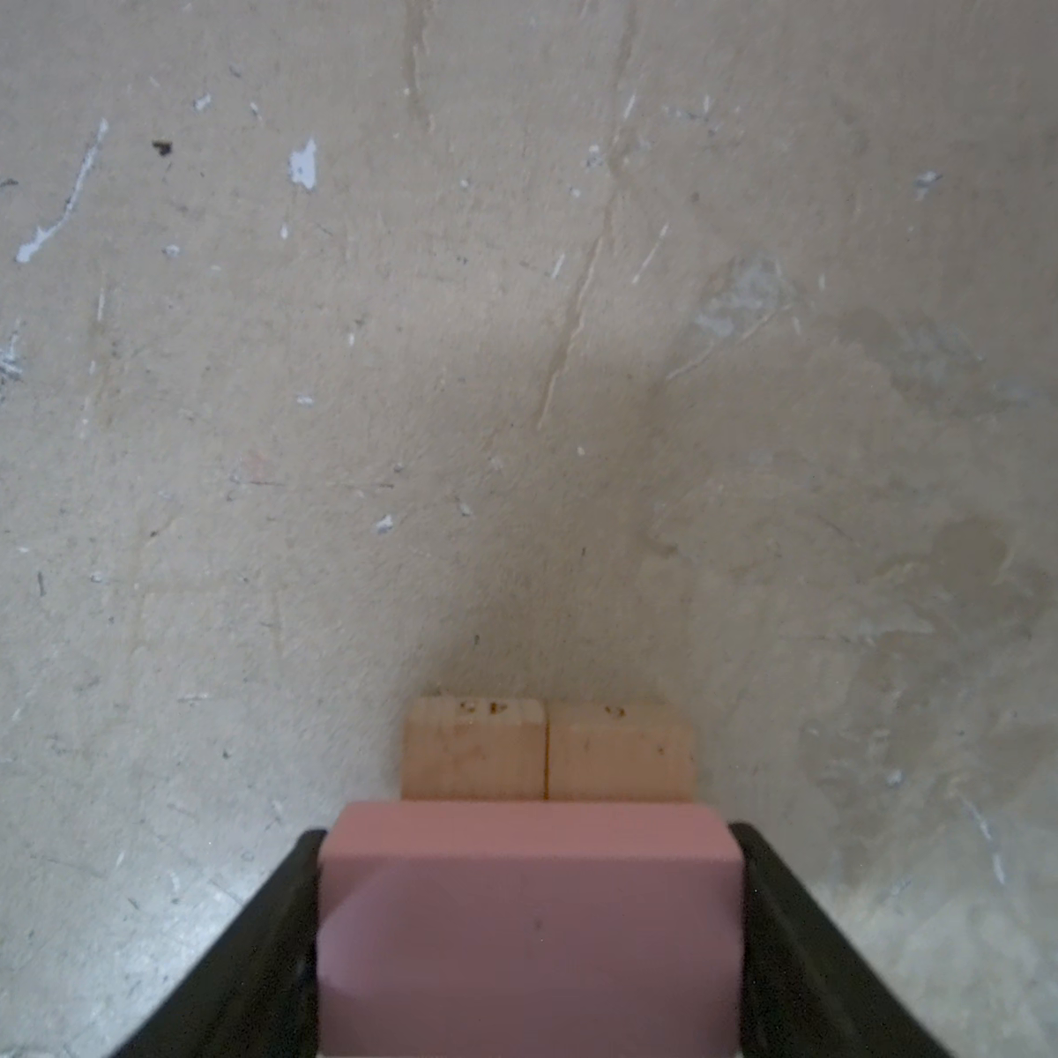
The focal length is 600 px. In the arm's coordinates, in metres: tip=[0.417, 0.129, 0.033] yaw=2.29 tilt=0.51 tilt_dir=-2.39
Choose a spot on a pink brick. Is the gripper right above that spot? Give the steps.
Pink brick: pixel (529, 924)
Spot straight below the gripper: (515, 866)
Error right in the picture: about 0.003 m
Error up in the picture: about 0.002 m
Picture right, in the arm's axes = (cos(yaw), sin(yaw)) = (cos(2.29), sin(2.29)) = (-0.659, 0.752)
Picture up, in the arm's axes = (-sin(yaw), cos(yaw)) = (-0.752, -0.659)
Move = error right * picture right + error up * picture up = 0.003 * (-0.659, 0.752) + 0.002 * (-0.752, -0.659) = (-0.003, 0.001) m
New position = tip + move = (0.417, 0.129) + (-0.003, 0.001) = (0.414, 0.130) m
Distance to move = sqrt((-0.003)^2 + 0.001^2) = 0.003 m
Lined up (within 0.02 m)? 0.003 < 0.02, so yes
